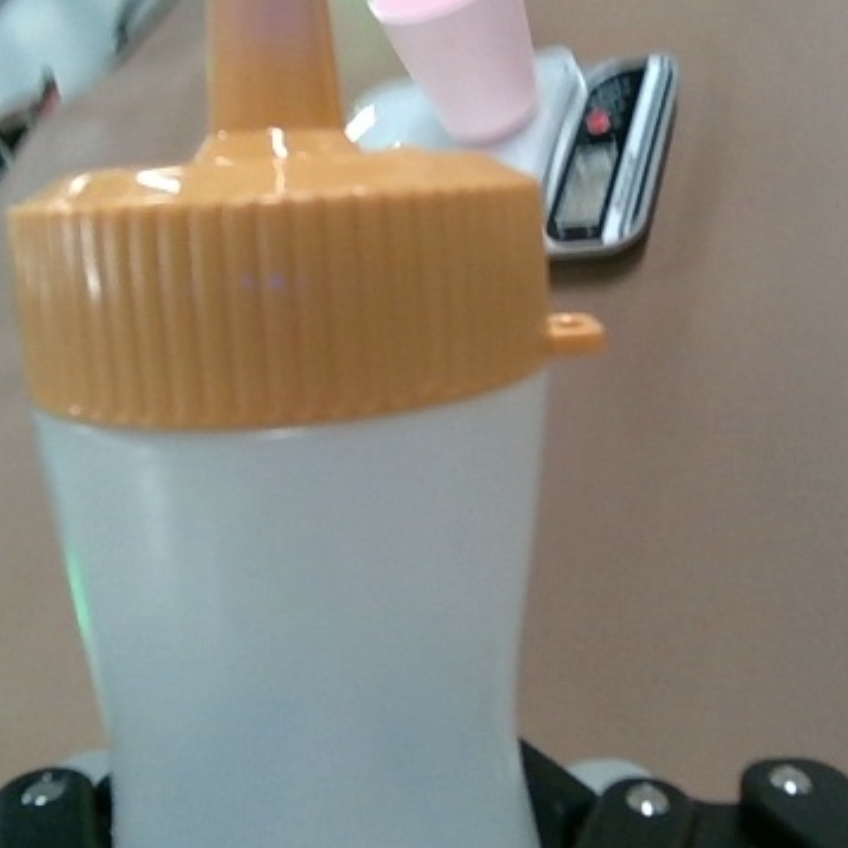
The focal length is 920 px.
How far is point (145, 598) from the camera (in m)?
0.081
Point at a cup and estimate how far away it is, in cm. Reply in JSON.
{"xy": [448, 1], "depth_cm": 45.0}
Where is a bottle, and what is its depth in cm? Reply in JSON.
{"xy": [294, 335], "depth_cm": 7.2}
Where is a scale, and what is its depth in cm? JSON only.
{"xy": [595, 143], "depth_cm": 48.2}
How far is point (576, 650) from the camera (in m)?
0.335
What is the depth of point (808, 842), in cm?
9.2
